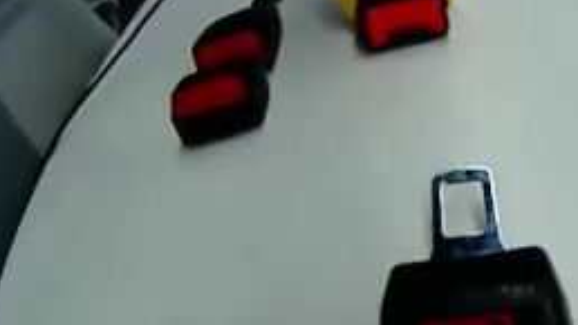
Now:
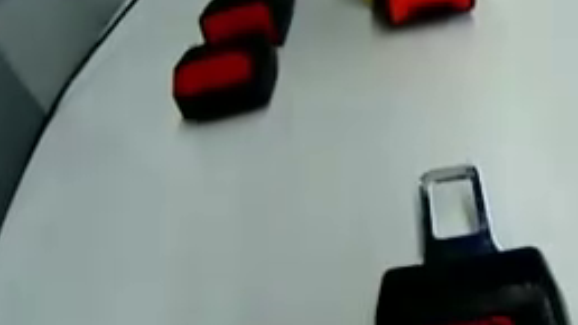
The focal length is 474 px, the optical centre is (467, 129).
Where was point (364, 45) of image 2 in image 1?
[347, 67]
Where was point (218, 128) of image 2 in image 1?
[215, 149]
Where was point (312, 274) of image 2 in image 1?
[312, 275]
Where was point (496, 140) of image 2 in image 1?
[480, 141]
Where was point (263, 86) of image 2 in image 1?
[256, 107]
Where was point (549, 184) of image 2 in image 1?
[534, 176]
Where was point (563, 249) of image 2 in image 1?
[551, 233]
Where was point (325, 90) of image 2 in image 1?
[316, 109]
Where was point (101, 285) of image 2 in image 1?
[107, 303]
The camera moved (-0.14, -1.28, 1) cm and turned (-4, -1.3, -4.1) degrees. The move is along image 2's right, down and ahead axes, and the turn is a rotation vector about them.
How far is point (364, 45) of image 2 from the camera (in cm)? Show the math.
Same point in image 1: (347, 67)
Lens distortion: small
With the camera's turn undone = (347, 67) rotated by (4, 1.3, 4.1) degrees = (363, 25)
Shift in y = 25 - 45 = -20 px
Pixels from centre = 25 - 129 = -104 px
Depth = (focal length * move down - pixels from centre * move ahead) / shift = (474 * (-1.28) - (-104) * 1) / (-20) = (-606.72 - (-104)) / (-20) = -502.72 / (-20) = 25.1 cm
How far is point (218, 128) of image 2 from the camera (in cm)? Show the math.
Same point in image 1: (215, 149)
Lens distortion: too large to triangulate
Depth ≈ 21.3 cm
